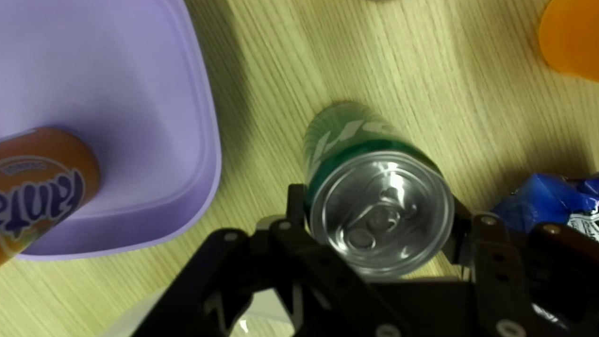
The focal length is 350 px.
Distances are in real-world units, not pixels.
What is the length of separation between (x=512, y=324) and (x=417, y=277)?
196 mm

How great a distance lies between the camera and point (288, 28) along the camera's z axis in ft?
0.684

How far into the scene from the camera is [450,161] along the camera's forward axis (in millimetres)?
231

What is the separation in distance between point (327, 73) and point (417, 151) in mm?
102

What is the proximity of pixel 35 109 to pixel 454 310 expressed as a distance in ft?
0.841

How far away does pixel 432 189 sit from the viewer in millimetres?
130

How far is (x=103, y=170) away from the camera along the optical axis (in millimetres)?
228

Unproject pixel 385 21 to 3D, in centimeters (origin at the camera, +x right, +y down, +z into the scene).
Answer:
(5.1, -8.8, 20.6)

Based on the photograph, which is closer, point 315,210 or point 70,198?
point 315,210

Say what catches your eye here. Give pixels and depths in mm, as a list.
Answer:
- blue snack bag [544, 202]: 201 mm
- orange Fanta can [39, 188]: 177 mm
- purple plate [139, 94]: 217 mm

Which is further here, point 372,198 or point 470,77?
point 470,77

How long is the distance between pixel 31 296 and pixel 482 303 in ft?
1.018

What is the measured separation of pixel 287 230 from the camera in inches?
4.73

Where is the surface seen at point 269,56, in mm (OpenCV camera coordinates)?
(-18, -69, 213)

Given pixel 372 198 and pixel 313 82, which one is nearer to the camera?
pixel 372 198

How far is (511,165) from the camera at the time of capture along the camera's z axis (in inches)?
9.12

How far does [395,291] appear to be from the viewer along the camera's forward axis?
0.093 metres

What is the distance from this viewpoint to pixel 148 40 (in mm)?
207
